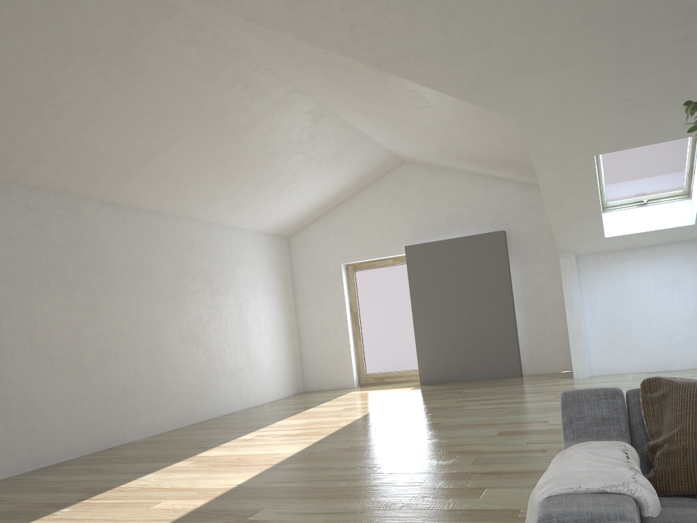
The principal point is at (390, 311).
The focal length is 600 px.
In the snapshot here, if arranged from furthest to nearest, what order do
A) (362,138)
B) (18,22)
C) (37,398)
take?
(362,138) > (37,398) > (18,22)

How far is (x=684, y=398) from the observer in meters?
1.79

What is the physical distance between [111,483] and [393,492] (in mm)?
2488

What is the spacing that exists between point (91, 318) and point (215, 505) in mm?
3756

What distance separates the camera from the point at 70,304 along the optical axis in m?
6.34

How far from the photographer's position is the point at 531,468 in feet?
12.3

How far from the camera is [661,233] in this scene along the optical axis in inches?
302

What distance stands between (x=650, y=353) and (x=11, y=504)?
284 inches

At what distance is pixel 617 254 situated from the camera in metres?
8.12

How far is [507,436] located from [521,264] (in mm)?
5019

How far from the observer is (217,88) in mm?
5993

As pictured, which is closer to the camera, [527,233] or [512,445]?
[512,445]

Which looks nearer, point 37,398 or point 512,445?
point 512,445

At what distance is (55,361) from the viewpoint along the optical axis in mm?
6096

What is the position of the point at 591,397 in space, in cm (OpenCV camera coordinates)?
(67, 28, 201)

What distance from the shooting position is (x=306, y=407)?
833 cm

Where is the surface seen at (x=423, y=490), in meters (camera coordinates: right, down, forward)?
(0.20, 1.05, 3.54)

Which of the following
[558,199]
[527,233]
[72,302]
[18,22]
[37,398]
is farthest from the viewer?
[527,233]

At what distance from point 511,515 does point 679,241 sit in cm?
614

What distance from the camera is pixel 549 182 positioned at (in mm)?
6670

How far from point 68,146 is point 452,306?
18.7 feet

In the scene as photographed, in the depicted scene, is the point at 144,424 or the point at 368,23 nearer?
the point at 368,23

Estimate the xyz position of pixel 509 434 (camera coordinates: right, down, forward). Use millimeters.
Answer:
(969, 995, 4912)
